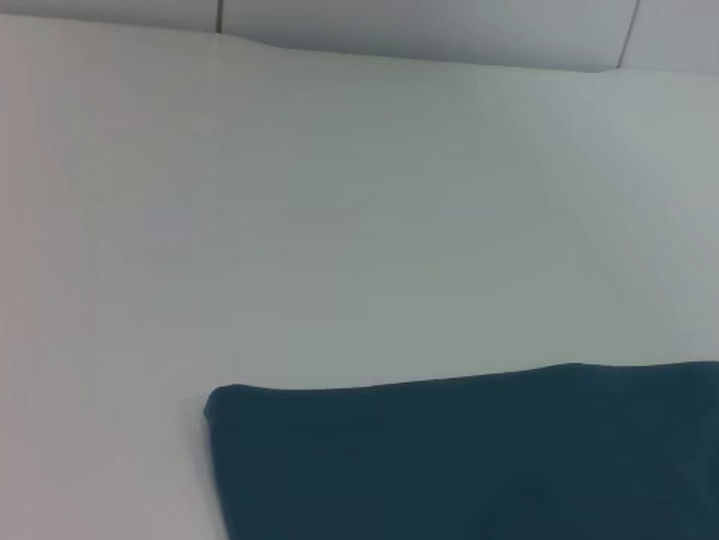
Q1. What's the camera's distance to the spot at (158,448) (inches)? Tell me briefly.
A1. About 14.0 in from the camera.

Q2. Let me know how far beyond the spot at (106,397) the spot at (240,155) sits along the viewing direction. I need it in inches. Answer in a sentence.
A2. I'd say 8.8 in.

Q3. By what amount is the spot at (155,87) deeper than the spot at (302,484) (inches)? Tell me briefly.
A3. About 13.2 in further away.

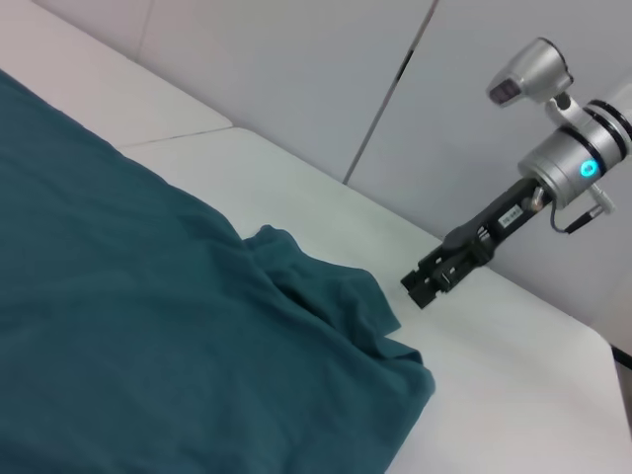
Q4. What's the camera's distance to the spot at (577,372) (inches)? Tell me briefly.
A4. About 24.8 in from the camera.

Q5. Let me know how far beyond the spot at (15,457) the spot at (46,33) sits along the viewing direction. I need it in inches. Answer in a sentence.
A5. I'd say 22.3 in.

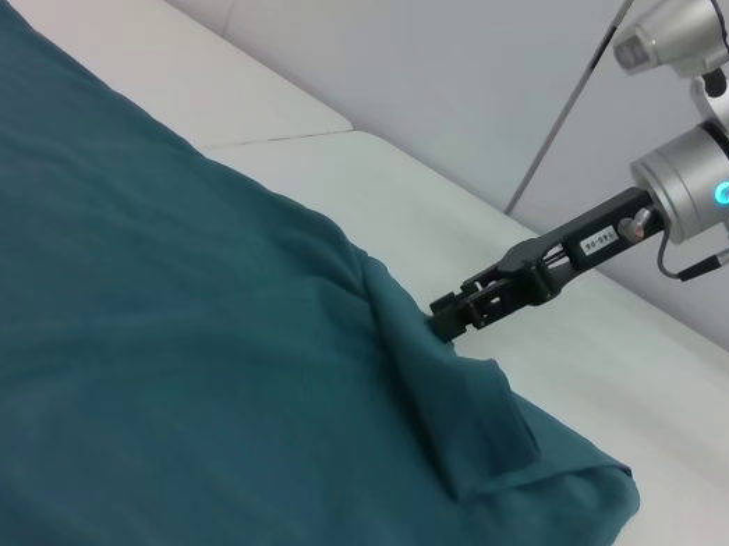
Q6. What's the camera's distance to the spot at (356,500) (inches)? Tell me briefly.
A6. About 14.5 in from the camera.

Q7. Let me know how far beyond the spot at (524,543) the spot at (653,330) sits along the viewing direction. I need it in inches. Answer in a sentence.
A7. I'd say 13.3 in.

